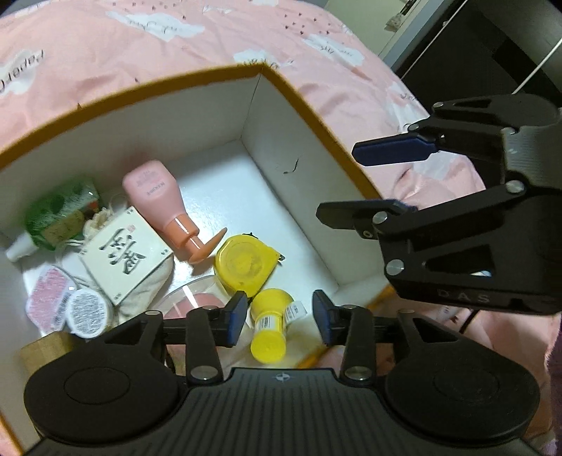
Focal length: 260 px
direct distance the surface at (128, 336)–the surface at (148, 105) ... 17.3 centimetres.
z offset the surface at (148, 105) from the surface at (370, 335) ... 8.8 centimetres.
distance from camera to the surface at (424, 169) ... 41.2 centimetres.
